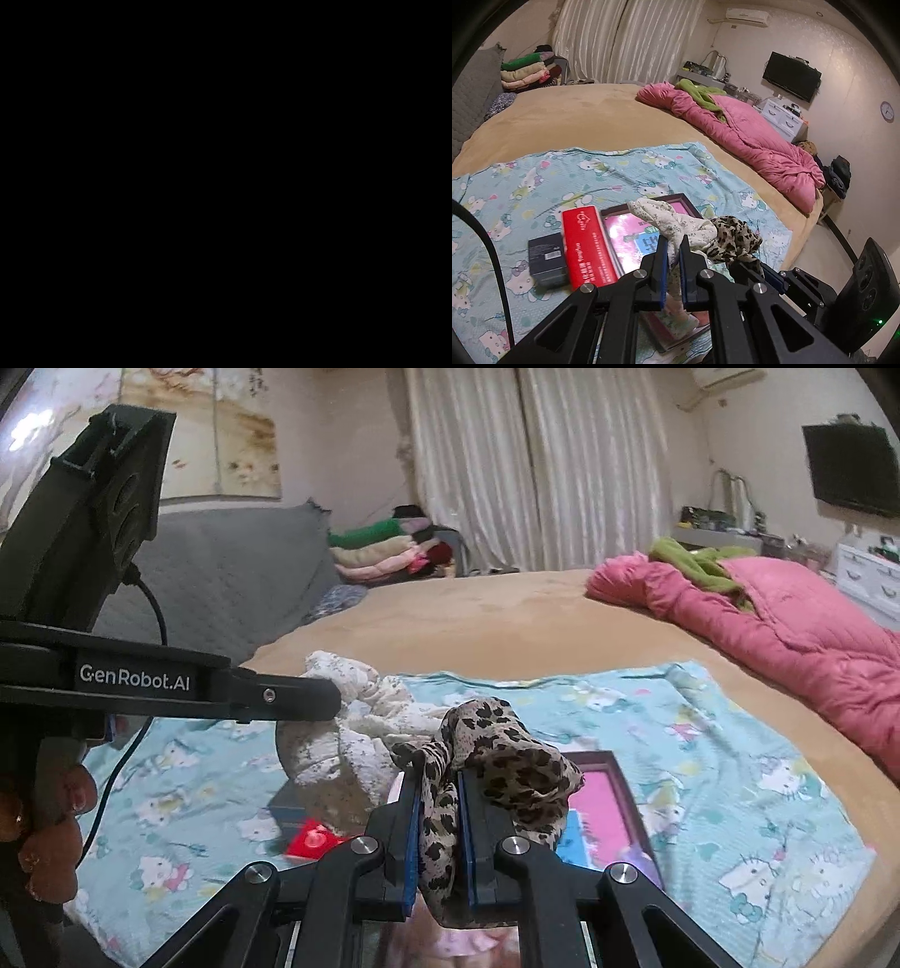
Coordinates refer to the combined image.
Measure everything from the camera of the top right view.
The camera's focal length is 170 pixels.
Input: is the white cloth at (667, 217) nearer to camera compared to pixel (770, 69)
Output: Yes.
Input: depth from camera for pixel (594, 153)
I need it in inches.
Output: The depth is 20.6 in.
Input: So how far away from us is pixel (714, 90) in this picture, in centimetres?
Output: Its depth is about 125.1 cm.
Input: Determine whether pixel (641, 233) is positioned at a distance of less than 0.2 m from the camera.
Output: No.
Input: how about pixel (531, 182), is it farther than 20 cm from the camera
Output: Yes.
